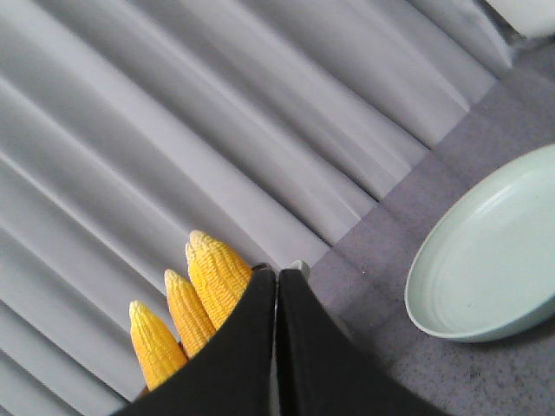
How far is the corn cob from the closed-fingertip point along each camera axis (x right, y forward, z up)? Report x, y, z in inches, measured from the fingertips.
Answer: (-5.1, 14.2, -6.0)
